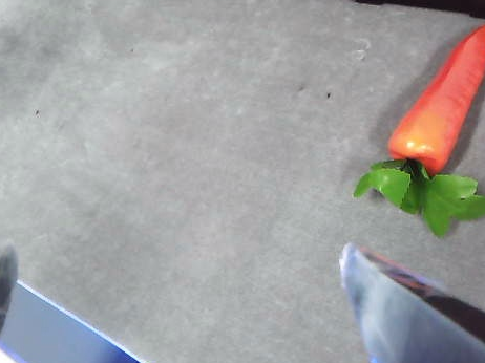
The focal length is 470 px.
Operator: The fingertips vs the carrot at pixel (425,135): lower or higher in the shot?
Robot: Lower.
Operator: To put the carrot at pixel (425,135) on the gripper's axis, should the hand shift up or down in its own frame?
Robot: Down.
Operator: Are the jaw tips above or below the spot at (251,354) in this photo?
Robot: Above.
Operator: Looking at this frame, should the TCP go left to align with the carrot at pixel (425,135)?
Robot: No.
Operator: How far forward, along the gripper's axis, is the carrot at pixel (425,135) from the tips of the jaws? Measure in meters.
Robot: Around 0.184 m.
